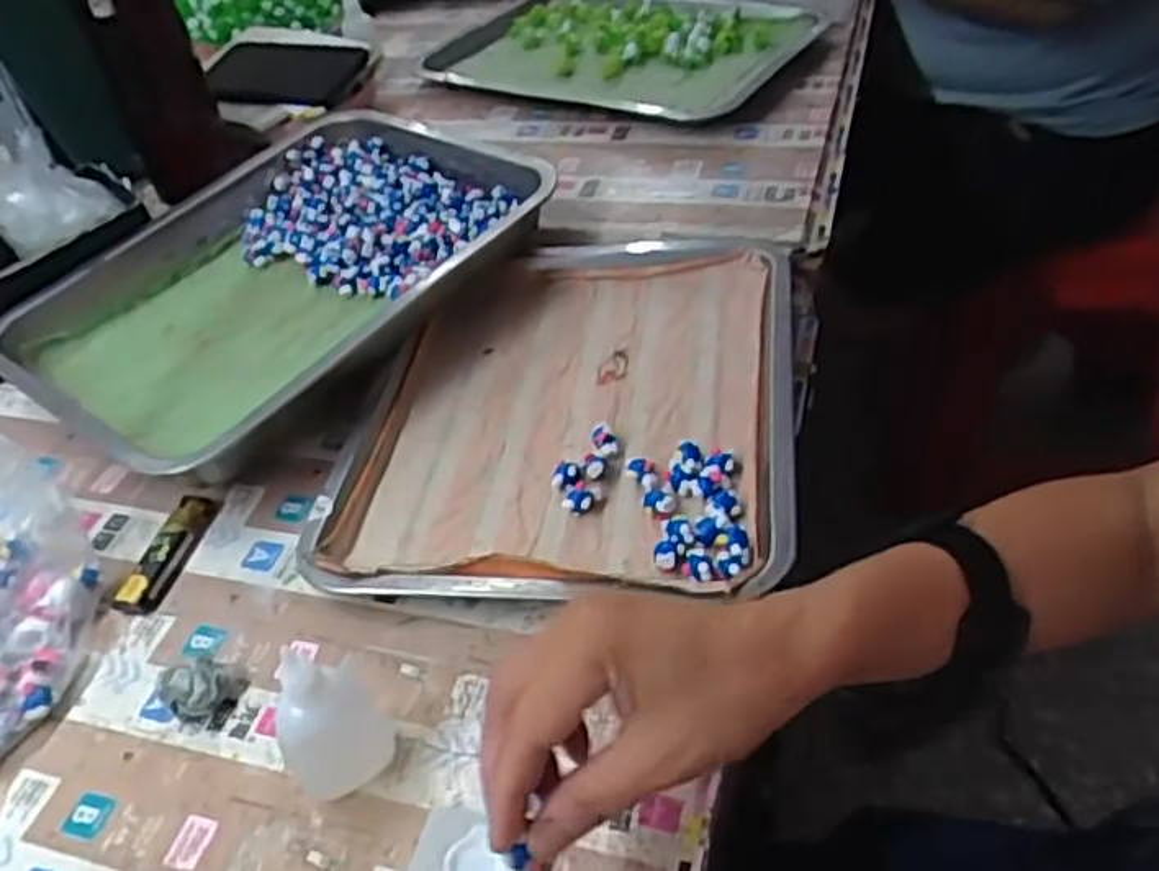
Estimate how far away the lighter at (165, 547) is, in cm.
54.9
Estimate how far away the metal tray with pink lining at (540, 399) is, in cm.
59.0
